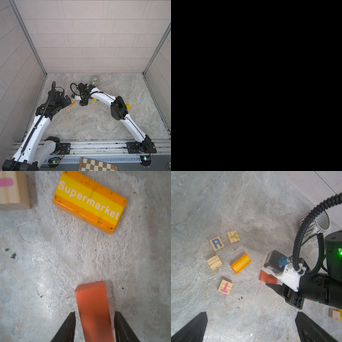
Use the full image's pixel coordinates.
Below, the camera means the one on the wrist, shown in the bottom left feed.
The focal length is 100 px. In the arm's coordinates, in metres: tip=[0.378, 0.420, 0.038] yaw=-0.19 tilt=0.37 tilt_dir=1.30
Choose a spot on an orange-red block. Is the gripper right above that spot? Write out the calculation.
Orange-red block: pixel (92, 304)
Where the gripper would land: (92, 318)
Error right in the picture ≈ 0.000 m
Error up in the picture ≈ 0.014 m
Picture right, in the arm's axes = (cos(yaw), sin(yaw)) = (cos(-0.19), sin(-0.19)) = (0.982, -0.189)
Picture up, in the arm's axes = (-sin(yaw), cos(yaw)) = (0.189, 0.982)
Move = error right × picture right + error up × picture up = 0.000 × (0.982, -0.189) + 0.014 × (0.189, 0.982) = (0.003, 0.014) m
Goal = tip + move = (0.378, 0.420) + (0.003, 0.014) = (0.381, 0.434) m
Distance to move = √(0.003² + 0.014²) = 0.014 m
Lined up (within 0.02 m)? 0.014 < 0.02, so yes
